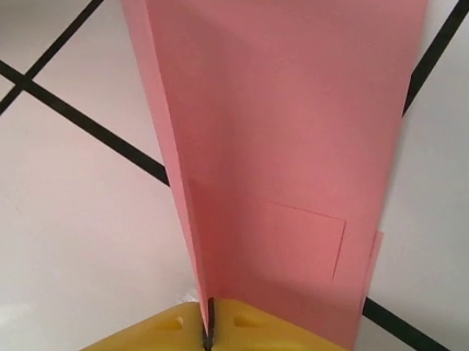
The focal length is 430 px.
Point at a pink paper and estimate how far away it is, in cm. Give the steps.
Pixel: (274, 14)
Opposite edges: (140, 70), (399, 124)
Size in the image = √((399 - 140)² + (124 - 70)²) = 265 px
Physical size ≈ 7.4 cm
Distance = focal length × physical size / size in the image = 430 × 7.4 / 265 = 12.0 cm
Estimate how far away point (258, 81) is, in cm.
12.0
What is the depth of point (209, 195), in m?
0.11
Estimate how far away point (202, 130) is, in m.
0.12
